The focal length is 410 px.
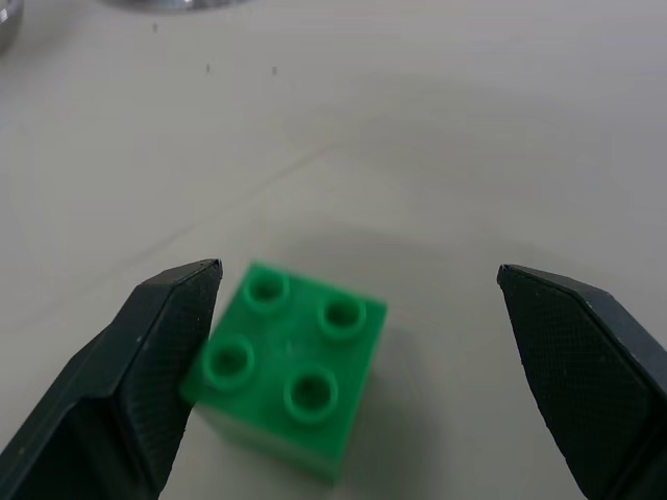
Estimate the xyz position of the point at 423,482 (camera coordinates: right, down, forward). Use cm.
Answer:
(1.9, 4.9, 8.7)

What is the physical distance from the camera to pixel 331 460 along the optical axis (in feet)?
0.240

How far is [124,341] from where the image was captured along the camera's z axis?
2.44 inches

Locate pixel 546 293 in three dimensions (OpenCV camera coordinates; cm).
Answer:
(4.2, 0.8, 8.0)

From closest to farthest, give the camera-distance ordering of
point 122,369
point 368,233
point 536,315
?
1. point 122,369
2. point 536,315
3. point 368,233

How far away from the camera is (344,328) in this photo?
0.087 metres

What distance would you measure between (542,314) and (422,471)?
42 millimetres

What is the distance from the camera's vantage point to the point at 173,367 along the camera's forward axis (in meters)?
0.070

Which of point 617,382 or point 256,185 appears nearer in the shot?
point 617,382

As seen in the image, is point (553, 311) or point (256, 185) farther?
point (256, 185)

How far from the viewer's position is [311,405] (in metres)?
0.077

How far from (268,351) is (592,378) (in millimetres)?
57

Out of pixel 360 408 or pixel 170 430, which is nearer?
pixel 170 430

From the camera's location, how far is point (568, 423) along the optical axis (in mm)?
71

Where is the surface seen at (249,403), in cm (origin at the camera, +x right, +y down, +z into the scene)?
(-1.6, 2.8, 7.6)

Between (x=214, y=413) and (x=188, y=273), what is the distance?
2.7cm

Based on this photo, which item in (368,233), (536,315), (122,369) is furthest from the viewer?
(368,233)

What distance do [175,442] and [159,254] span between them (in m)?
0.081

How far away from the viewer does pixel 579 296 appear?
0.073 meters

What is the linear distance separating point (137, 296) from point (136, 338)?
1.1cm

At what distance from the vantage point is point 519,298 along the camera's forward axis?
0.298 ft

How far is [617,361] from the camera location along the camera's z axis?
0.061 m
